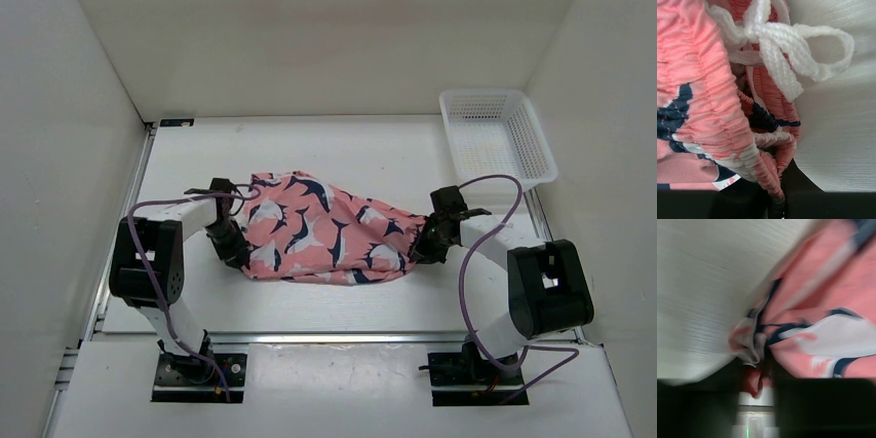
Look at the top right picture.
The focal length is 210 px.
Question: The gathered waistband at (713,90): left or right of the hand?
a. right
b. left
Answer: b

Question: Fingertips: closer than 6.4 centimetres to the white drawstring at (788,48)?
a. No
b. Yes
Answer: a

